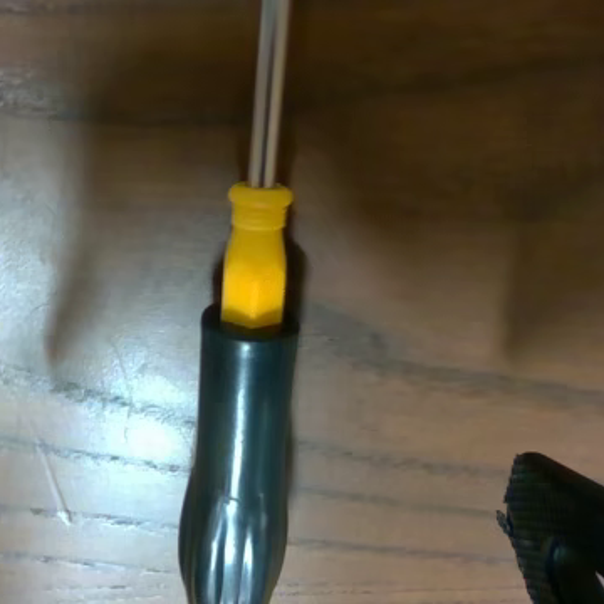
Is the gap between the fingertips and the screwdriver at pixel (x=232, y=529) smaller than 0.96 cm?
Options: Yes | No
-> No
